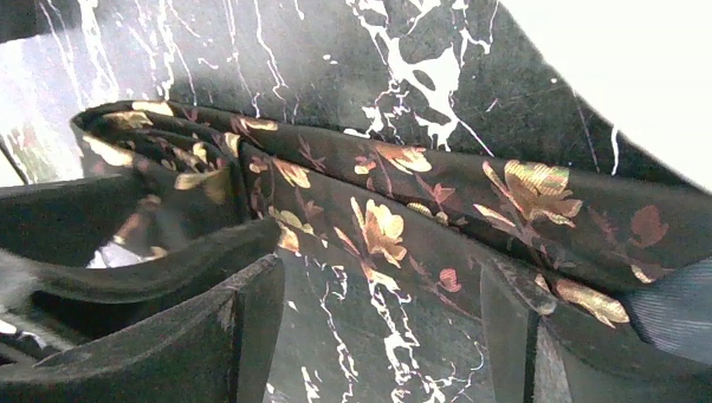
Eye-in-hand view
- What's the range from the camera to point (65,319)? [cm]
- Point (65,319) sits about 13.6 cm away.
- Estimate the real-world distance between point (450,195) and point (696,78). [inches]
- Best guess: 3.3 in.
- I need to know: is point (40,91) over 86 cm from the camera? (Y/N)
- N
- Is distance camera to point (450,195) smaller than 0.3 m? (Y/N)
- Y
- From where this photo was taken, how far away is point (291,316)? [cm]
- Approximately 30.4 cm.
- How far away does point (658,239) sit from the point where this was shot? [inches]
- Point (658,239) sits about 5.4 in away.
